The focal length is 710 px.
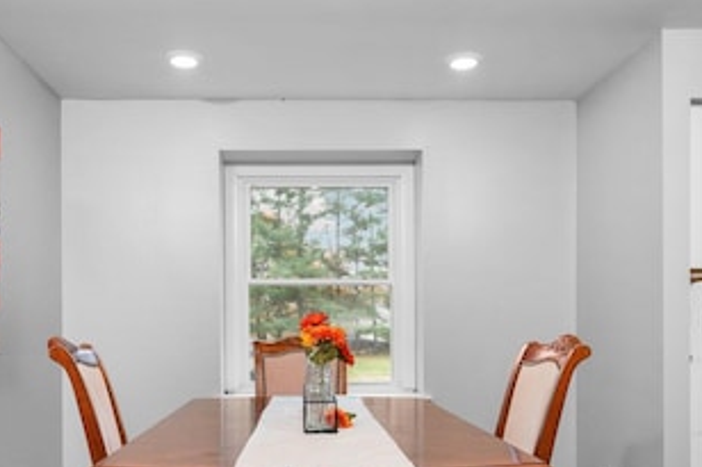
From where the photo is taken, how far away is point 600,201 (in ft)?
12.5

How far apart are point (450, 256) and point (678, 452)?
1.57 m

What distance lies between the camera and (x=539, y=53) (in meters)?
3.47

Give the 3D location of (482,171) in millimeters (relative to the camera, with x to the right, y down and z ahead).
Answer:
(732, -329, 4140)

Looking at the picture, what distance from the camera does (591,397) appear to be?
3780mm

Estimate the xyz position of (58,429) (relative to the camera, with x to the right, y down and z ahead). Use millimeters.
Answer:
(-1583, 1056, 3681)

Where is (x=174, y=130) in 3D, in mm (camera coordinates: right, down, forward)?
(-987, -556, 4043)

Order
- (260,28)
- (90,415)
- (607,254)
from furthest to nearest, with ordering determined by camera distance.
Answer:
(607,254), (260,28), (90,415)

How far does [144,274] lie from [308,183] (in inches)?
43.7

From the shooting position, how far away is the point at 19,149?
11.0 feet

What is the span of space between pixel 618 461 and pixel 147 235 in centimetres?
274

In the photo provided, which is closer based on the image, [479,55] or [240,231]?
[479,55]

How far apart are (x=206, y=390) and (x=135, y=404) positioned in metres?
0.40

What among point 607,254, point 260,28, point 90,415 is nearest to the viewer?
point 90,415

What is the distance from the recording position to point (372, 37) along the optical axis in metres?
3.23

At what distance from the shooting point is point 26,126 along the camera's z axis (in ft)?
11.3

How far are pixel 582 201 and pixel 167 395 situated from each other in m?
2.54

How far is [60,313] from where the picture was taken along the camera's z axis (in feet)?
12.5

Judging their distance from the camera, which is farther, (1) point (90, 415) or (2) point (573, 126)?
(2) point (573, 126)

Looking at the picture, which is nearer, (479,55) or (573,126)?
(479,55)

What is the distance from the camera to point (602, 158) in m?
3.82

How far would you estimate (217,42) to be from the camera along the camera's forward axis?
10.6 feet

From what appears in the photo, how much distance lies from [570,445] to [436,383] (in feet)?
2.74
